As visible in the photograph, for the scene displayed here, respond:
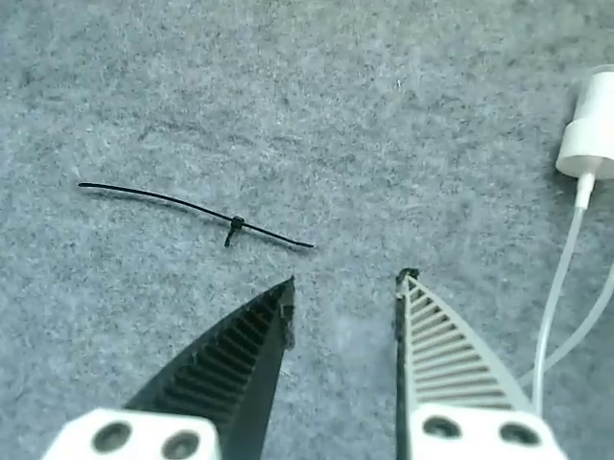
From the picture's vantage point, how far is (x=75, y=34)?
0.697 ft

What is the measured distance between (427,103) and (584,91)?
6.2 centimetres

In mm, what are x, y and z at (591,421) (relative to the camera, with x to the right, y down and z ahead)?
(110, 74, 166)

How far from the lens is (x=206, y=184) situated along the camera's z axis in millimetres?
195

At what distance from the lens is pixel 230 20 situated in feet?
0.673

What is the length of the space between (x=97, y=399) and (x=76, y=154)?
4.37 inches

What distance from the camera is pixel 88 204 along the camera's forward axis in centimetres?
20.0

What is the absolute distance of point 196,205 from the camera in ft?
0.623

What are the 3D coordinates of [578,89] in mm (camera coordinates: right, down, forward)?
(116, -59, 184)

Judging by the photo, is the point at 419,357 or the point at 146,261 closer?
the point at 419,357

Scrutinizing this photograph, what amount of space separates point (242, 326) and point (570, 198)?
14.5cm

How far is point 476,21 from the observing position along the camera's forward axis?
192mm

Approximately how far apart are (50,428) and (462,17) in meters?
0.255

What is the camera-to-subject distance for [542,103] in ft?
0.605

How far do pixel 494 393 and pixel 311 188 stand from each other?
0.121 m

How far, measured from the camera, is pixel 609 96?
0.167 meters

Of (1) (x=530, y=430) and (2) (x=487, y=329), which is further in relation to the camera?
(2) (x=487, y=329)

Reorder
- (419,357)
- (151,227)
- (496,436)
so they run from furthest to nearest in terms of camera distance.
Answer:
1. (151,227)
2. (419,357)
3. (496,436)

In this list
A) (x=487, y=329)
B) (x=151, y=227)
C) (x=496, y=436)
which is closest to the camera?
(x=496, y=436)

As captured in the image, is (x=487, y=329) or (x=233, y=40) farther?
(x=233, y=40)

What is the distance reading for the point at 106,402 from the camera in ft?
0.612

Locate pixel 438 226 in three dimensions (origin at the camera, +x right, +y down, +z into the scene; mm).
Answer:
(56, -1, 182)

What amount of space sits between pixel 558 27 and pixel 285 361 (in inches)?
7.33
